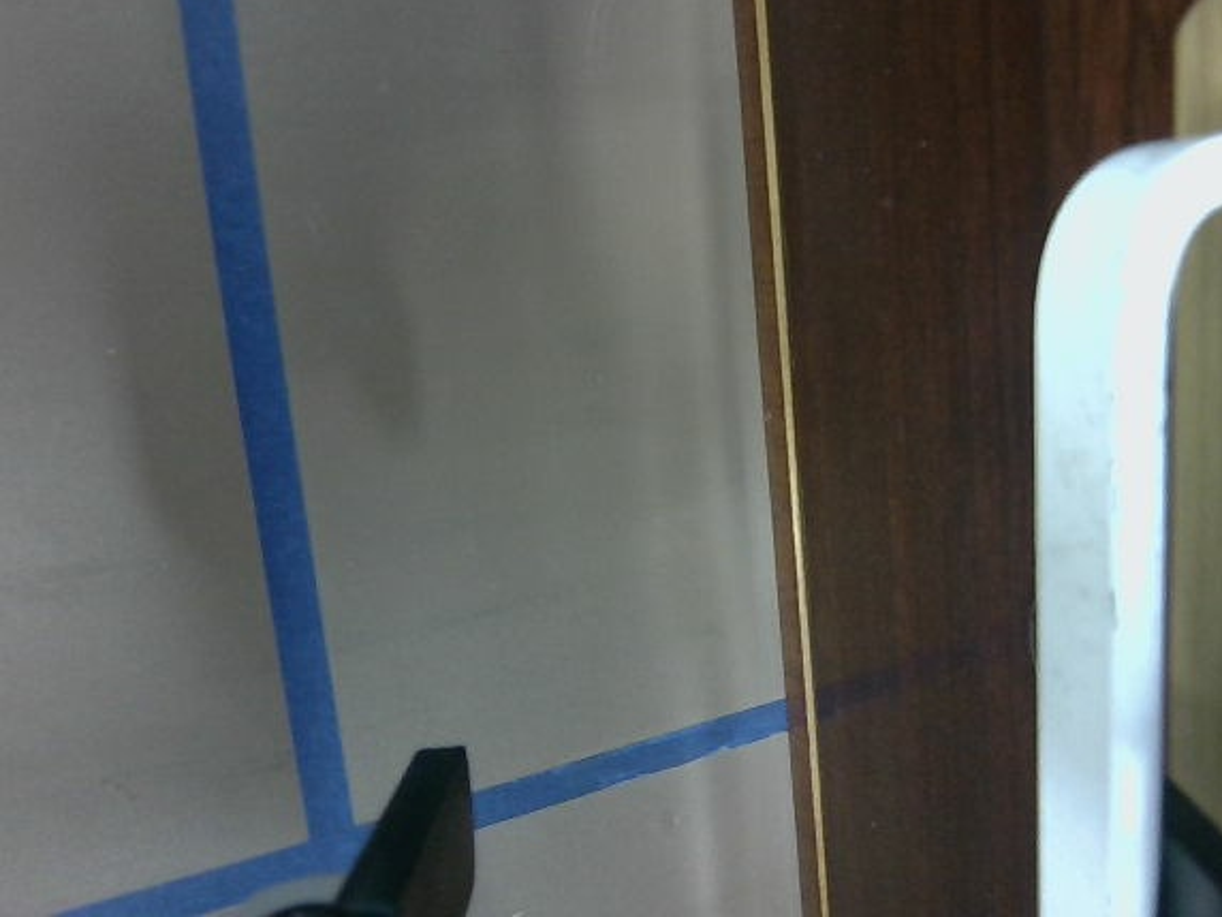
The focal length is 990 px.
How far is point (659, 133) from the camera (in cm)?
24.5
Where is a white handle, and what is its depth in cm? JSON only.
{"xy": [1126, 223], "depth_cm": 11.4}
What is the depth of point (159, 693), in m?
0.21
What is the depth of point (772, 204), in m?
0.25
